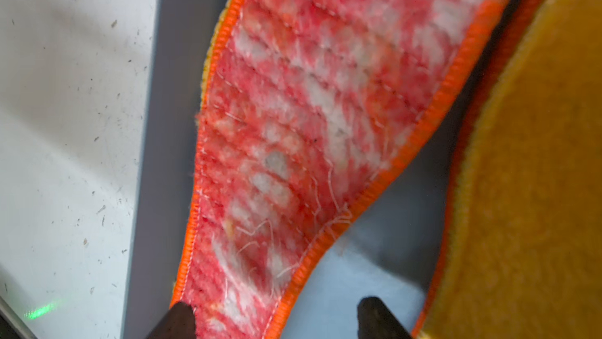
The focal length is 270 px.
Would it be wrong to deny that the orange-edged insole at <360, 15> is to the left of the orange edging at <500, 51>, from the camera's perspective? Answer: Yes.
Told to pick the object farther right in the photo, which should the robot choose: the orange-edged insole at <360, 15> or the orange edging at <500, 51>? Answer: The orange edging.
